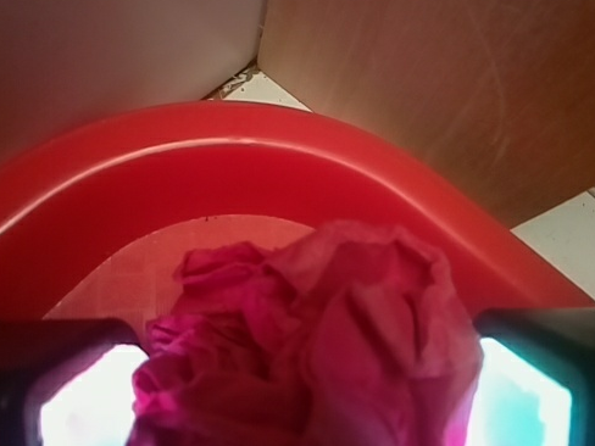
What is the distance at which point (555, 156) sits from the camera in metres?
0.073

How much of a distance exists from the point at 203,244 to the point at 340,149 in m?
0.035

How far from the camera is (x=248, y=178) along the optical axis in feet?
0.273

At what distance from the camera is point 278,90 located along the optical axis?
109 mm

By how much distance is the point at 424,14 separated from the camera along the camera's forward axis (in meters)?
0.070

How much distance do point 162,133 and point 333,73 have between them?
1.70 inches

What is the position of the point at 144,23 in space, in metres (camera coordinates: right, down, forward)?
(-0.028, -0.036, 0.070)

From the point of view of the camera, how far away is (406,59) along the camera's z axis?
0.259 feet

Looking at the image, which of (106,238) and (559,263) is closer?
(106,238)

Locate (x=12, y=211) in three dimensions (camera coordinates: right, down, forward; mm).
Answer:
(-49, -2, 65)

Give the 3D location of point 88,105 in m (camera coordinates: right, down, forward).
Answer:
(-0.040, -0.022, 0.073)

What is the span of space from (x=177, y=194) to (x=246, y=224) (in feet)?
0.054

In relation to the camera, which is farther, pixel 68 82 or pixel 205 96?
pixel 205 96

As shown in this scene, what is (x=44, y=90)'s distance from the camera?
0.208 ft

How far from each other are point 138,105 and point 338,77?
46 mm

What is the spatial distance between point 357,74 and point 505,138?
3.4 cm

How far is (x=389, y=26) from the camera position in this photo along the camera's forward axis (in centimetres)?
7.6

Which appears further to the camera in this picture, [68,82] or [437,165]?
[437,165]

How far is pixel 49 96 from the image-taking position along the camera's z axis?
6.5 centimetres

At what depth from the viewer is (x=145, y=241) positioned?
0.276 ft
